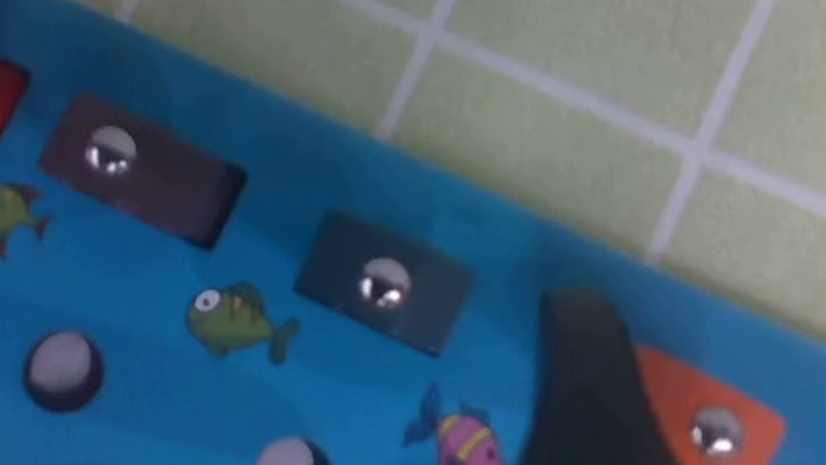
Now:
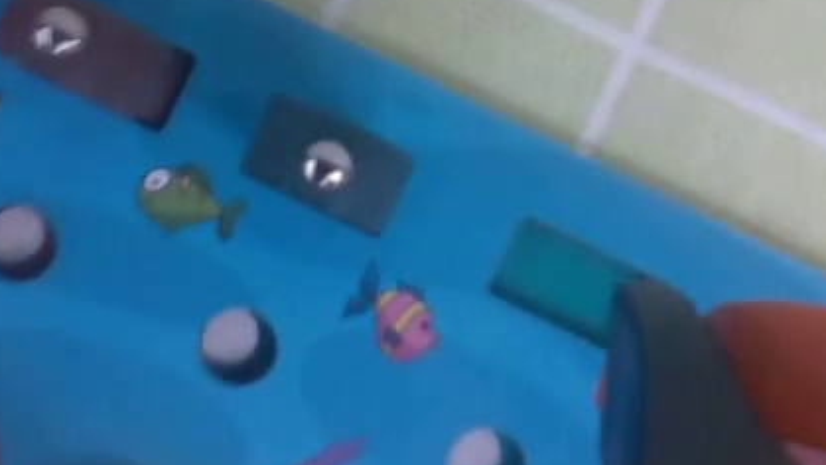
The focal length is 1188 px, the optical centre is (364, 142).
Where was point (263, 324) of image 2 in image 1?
[318, 454]
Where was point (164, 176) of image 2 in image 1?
[215, 296]
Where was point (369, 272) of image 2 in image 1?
[430, 396]
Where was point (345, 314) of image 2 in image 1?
[406, 441]
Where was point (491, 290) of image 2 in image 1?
hidden
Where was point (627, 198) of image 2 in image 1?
[702, 312]
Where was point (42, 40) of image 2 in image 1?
[93, 160]
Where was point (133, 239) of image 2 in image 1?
[183, 364]
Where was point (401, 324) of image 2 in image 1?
[464, 452]
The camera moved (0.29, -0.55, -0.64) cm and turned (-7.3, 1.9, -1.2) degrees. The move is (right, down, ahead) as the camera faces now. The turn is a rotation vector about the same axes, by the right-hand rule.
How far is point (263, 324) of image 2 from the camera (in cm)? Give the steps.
Match in image 1: (318, 454)
Lens distortion: small
Without the rotation = (318, 454) rotated by (7.3, -1.9, 1.2) degrees = (275, 296)
Disparity in y = 296 - 324 = -28 px
Pixels from centre = 296 - 142 = 154 px
Depth = (focal length * move down - pixels from centre * move ahead) / disparity = (1188 * (-0.55) - 154 * (-0.64)) / (-28) = (-653.4 - (-98.56)) / (-28) = -554.84 / (-28) = 19.8 cm
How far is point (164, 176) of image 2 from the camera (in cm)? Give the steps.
Match in image 1: (215, 296)
Lens distortion: small
Without the rotation = (215, 296) rotated by (7.3, -1.9, 1.2) degrees = (175, 141)
Disparity in y = 141 - 176 = -35 px
Pixels from centre = 141 - 142 = -1 px
Depth = (focal length * move down - pixels from centre * move ahead) / disparity = (1188 * (-0.55) - (-1) * (-0.64)) / (-35) = (-653.4 - 0.64) / (-35) = -654.04 / (-35) = 18.7 cm
